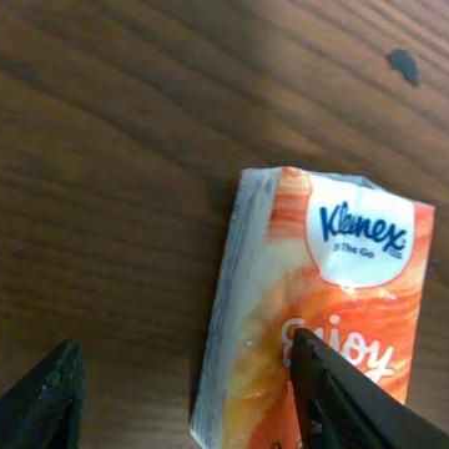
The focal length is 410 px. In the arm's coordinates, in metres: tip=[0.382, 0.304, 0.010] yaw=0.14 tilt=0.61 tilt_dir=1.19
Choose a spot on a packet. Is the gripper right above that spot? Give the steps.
Packet: pixel (329, 238)
Where the gripper would land: (158, 355)
Gap right in the image ≈ 0.035 m
Gap up in the image ≈ 0.031 m
Image right, in the arm's axes = (cos(yaw), sin(yaw)) = (cos(0.14), sin(0.14)) = (0.990, 0.140)
Image up, in the arm's axes = (-sin(yaw), cos(yaw)) = (-0.140, 0.990)
Move = gap right × image right + gap up × image up = 0.035 × (0.990, 0.140) + 0.031 × (-0.140, 0.990) = (0.030, 0.036) m
New position = tip + move = (0.382, 0.304) + (0.030, 0.036) = (0.412, 0.340) m
Distance to move = √(0.030² + 0.036²) = 0.047 m
Lined up (within 0.02 m)? 0.047 ≥ 0.02, so no
